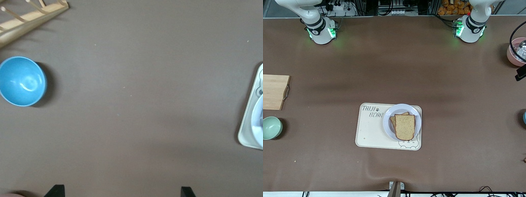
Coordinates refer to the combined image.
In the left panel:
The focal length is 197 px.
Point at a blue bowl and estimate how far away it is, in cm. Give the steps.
Position in the image: (20, 81)
Endpoints: (21, 56), (21, 106)
Apparent size = 106 - 56 = 50 px
True size ~ 13.7 cm
Distance = focal length * true size / apparent size = 197 * 13.7 / 50 = 54.0 cm
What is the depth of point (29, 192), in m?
0.65
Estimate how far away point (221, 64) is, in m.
0.59
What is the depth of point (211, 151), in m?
0.63
